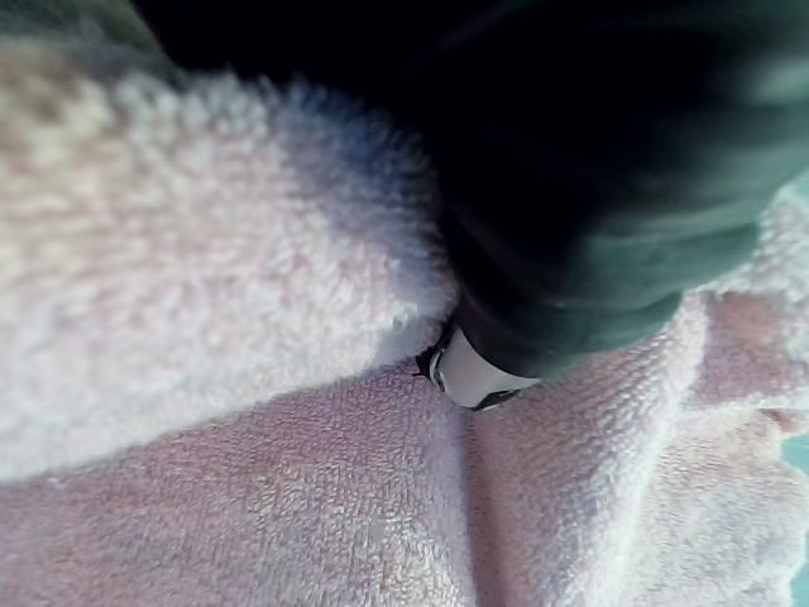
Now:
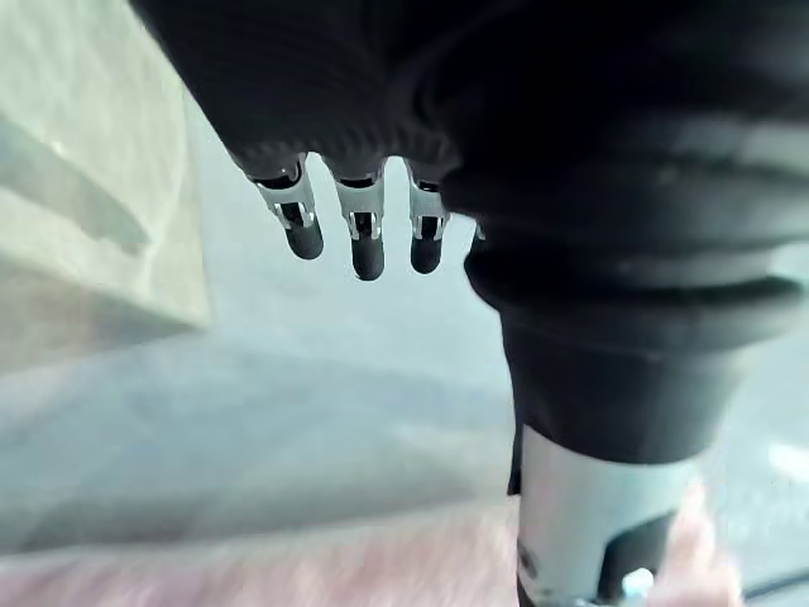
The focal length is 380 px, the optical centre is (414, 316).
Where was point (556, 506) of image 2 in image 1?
moved
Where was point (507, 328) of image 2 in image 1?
on the gripper
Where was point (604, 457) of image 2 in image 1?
on the gripper
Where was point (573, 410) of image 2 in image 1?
on the gripper
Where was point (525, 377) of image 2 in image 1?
on the gripper
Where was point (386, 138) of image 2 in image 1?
on the gripper
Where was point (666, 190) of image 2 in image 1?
on the gripper
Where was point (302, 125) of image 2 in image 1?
on the gripper
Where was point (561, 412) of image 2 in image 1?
on the gripper
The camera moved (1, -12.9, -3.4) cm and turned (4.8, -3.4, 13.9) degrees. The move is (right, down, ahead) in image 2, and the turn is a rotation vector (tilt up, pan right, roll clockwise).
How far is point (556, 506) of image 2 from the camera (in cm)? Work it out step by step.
Match in image 1: it moved, so can't triangulate
Depth ~ 7.3 cm
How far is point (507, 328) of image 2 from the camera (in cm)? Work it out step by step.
Match in image 1: it moves with the camera, so can't triangulate
Depth ~ 6.8 cm
